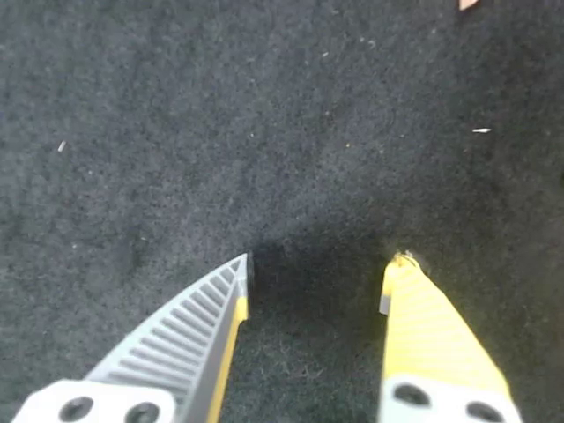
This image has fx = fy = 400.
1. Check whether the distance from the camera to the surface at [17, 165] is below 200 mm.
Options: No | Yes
Yes
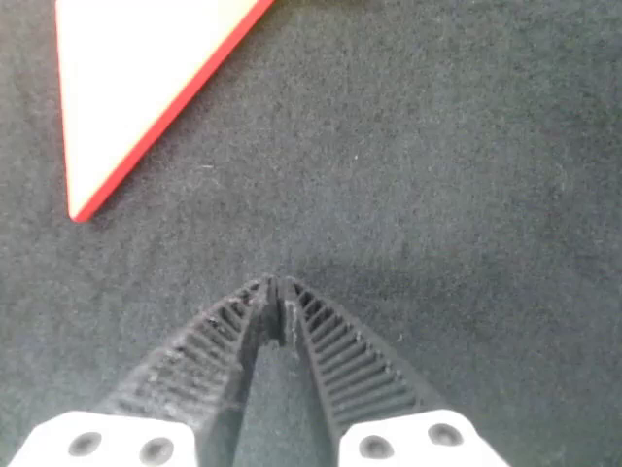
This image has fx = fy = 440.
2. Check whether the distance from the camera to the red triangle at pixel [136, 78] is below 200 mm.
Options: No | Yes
Yes
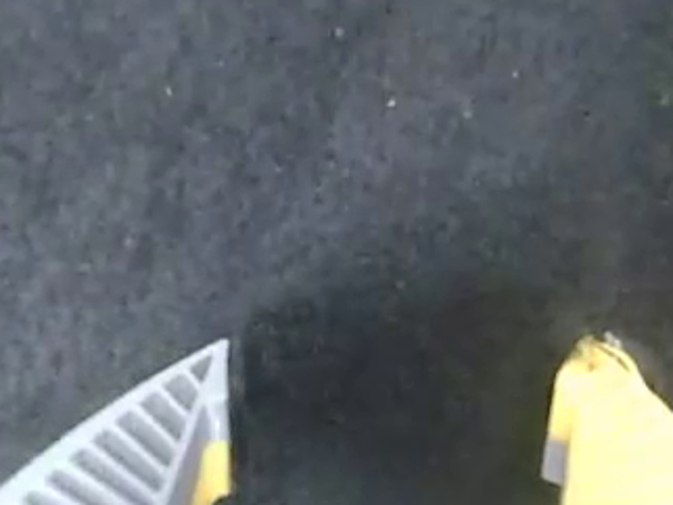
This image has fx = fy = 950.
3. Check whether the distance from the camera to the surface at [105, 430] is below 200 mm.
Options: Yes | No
Yes
